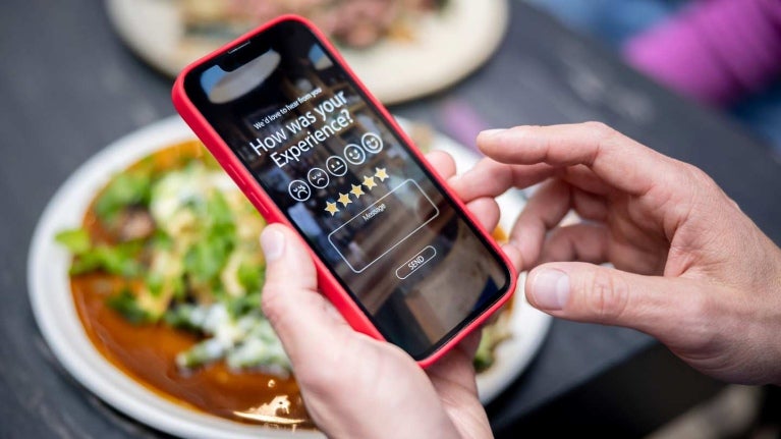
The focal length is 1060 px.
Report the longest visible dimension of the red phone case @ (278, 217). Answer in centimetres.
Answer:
Best guess, 14.0 centimetres.
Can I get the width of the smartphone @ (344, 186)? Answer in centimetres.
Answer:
7.5 centimetres wide.
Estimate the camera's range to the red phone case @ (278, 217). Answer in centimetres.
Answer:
It's about 38.7 centimetres away.
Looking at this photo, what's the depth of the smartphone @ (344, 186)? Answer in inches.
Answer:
15.8 inches.
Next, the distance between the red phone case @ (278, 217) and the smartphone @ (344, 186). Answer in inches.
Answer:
Approximately 1.2 inches.
